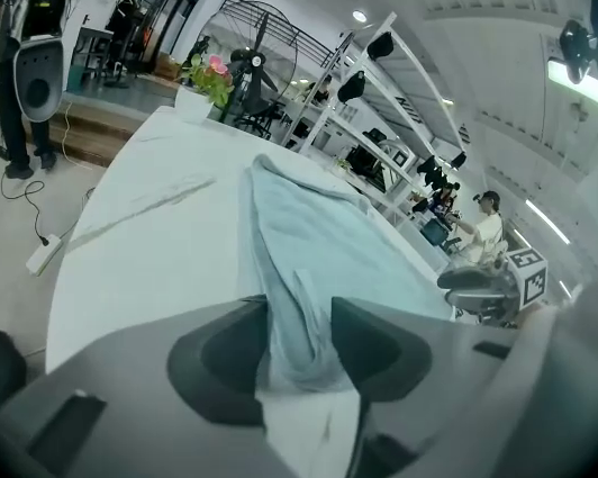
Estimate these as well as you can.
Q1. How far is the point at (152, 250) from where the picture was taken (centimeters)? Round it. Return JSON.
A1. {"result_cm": 10}

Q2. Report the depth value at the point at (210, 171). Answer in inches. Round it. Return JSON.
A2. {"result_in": 8}

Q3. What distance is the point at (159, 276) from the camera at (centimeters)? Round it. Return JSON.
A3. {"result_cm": 9}

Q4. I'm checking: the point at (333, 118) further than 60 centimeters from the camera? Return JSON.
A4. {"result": true}

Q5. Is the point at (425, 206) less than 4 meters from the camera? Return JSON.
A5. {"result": true}

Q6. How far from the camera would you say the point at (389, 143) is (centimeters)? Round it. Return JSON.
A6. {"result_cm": 157}

